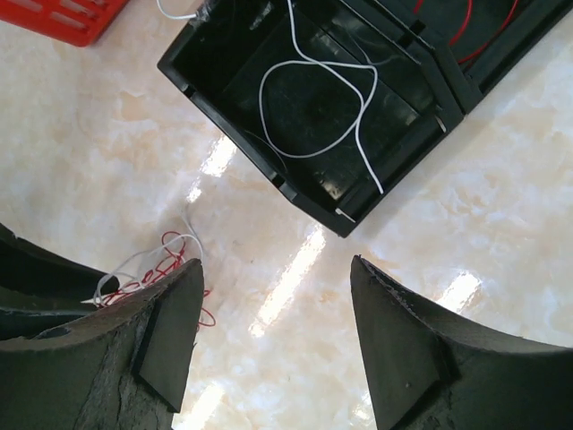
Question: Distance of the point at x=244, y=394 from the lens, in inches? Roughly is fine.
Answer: It's 13 inches away.

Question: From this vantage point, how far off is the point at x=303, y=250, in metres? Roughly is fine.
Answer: Roughly 0.31 metres.

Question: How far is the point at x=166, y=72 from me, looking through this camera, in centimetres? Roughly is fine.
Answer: I'd estimate 24 centimetres.

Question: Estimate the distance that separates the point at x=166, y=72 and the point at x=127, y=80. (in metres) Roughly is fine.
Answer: The distance is about 0.13 metres.

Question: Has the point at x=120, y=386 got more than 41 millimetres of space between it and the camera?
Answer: Yes

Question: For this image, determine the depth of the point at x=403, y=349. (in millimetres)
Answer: Roughly 87 millimetres from the viewpoint.

